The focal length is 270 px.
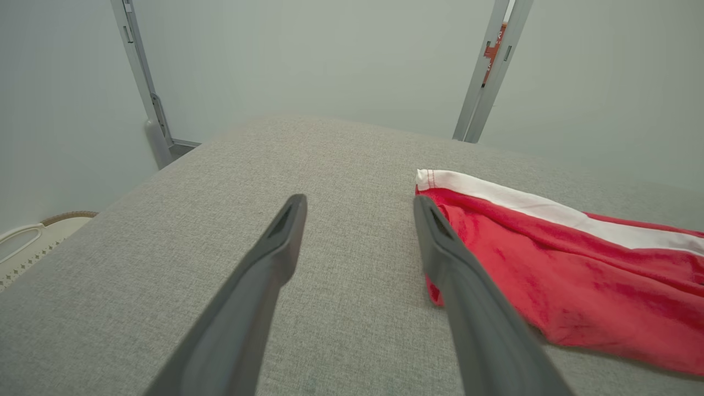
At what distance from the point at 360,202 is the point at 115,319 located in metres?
0.221

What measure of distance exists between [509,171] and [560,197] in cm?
7.2

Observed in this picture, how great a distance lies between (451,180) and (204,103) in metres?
0.893

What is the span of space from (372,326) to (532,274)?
123 millimetres

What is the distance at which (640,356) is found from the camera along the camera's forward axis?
0.173 metres

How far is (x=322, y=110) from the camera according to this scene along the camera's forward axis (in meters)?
0.817

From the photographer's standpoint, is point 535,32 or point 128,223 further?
point 535,32

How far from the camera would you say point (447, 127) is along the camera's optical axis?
2.548 ft

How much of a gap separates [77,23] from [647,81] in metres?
1.249

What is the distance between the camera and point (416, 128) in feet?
2.606

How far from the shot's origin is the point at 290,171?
1.091 feet

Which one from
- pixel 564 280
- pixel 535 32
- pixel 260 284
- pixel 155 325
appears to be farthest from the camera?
pixel 535 32

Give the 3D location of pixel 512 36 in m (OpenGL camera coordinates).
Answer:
(0.381, 0.363, -0.626)

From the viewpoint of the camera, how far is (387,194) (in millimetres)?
305

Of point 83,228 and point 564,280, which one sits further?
point 83,228

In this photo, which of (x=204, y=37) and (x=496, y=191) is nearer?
(x=496, y=191)

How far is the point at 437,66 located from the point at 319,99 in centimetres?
34.1

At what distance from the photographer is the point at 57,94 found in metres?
0.467

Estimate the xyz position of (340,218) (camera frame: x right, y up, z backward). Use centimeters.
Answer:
(-1.2, -3.0, -26.9)

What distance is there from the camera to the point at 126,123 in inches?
24.54

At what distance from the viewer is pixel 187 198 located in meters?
0.285

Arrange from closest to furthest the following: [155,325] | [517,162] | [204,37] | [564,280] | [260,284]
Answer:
[260,284], [155,325], [564,280], [517,162], [204,37]

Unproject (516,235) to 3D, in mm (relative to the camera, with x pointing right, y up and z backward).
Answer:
(146, -42, -236)
